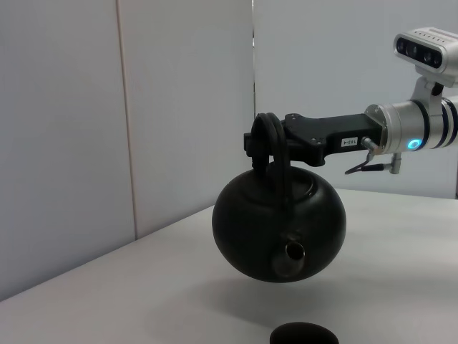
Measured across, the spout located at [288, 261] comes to 1.3 inches.
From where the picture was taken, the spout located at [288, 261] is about 14.2 inches away.
